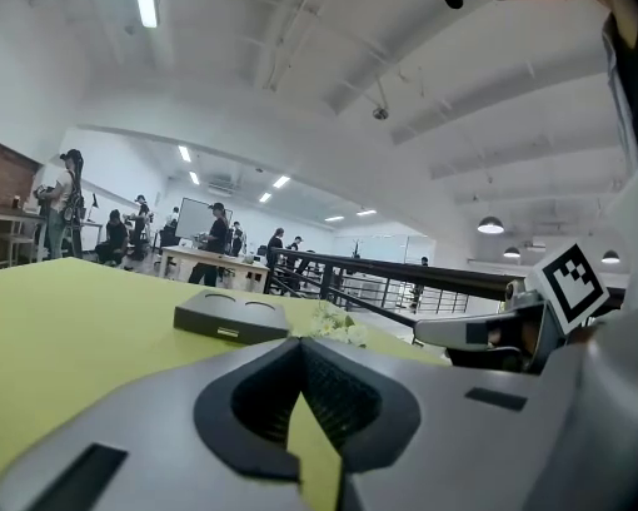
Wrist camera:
Question: Which is nearer to the camera, would you say: the spot at x=323, y=183 or the spot at x=347, y=261?
Answer: the spot at x=347, y=261

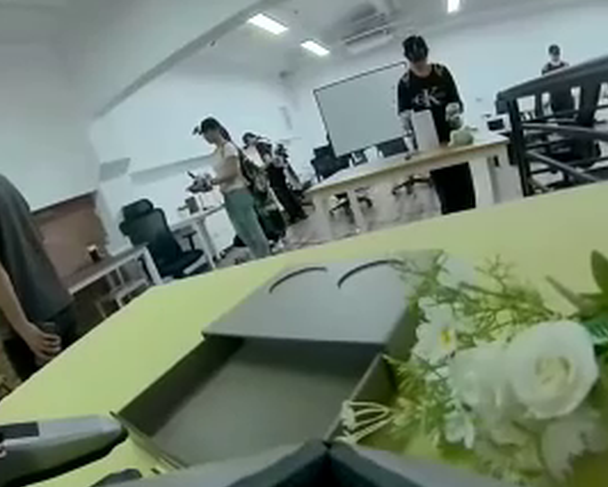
Question: Which is nearer to the camera, would you say: the spot at x=56, y=371 or the spot at x=26, y=88?
Answer: the spot at x=56, y=371

